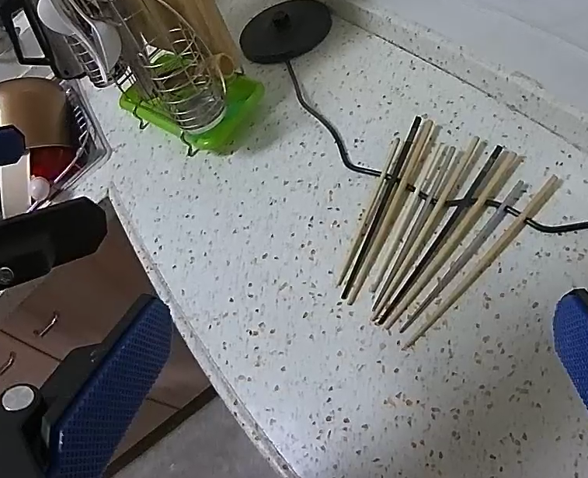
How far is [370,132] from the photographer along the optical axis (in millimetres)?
581

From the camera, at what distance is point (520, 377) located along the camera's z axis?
385mm

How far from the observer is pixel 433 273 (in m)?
0.46

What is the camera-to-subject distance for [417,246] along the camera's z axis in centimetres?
47.9

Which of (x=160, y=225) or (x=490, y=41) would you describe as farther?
(x=160, y=225)

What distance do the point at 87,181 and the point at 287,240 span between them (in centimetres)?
38.5

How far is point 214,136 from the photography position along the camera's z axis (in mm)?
615

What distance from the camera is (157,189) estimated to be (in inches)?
25.94

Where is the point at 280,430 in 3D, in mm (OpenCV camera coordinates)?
(-17, 187, 440)

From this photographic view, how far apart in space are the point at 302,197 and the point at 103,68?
0.945 ft

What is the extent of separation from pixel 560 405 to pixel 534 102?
335 millimetres

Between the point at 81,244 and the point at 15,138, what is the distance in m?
0.11

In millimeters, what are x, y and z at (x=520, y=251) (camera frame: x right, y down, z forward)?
(224, 17, 441)

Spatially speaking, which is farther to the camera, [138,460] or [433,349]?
[138,460]

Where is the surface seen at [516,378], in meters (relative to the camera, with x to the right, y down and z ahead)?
(0.194, 0.132, 0.386)

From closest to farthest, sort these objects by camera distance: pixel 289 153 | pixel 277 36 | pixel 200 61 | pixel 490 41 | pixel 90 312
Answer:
pixel 490 41 < pixel 200 61 < pixel 289 153 < pixel 277 36 < pixel 90 312

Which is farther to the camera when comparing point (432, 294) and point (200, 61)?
point (200, 61)

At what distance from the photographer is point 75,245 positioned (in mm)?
135

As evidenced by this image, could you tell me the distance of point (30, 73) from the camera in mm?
921

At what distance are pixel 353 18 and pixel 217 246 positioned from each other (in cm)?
41.7

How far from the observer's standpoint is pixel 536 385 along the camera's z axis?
37.6cm

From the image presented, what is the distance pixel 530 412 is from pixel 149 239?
490 millimetres

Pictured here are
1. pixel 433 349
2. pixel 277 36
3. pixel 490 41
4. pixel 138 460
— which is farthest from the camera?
pixel 138 460
